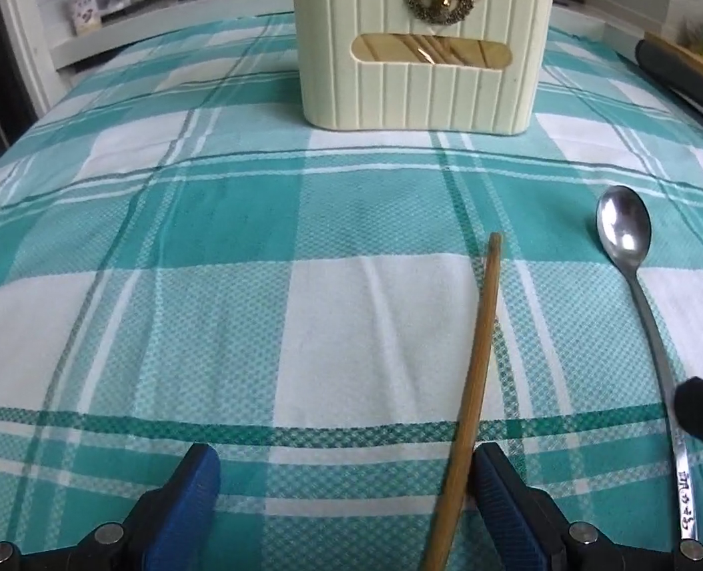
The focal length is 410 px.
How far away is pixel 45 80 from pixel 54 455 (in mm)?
767

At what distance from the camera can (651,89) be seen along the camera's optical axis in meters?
0.43

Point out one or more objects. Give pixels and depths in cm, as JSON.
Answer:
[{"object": "chopstick", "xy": [468, 435], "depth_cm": 11.5}, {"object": "teal checked tablecloth", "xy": [143, 301], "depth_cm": 15.8}, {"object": "cream holder", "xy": [421, 41], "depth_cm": 20.8}]

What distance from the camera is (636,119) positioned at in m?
0.32

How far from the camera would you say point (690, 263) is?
17.6cm

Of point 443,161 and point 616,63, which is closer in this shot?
point 443,161

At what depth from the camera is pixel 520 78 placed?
0.729ft

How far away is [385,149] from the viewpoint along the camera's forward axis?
0.23 meters

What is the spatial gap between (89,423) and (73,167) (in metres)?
0.23

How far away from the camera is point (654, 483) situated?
100mm

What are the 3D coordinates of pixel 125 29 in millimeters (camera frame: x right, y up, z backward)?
(-382, 464, -537)

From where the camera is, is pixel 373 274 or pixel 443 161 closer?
pixel 373 274

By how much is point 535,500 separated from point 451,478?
0.03m

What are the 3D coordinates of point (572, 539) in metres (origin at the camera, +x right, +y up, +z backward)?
(0.047, -0.050, -0.064)

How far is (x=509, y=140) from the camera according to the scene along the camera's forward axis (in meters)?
0.25

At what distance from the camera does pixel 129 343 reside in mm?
143

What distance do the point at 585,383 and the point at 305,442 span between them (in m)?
0.10

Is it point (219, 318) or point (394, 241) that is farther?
point (394, 241)
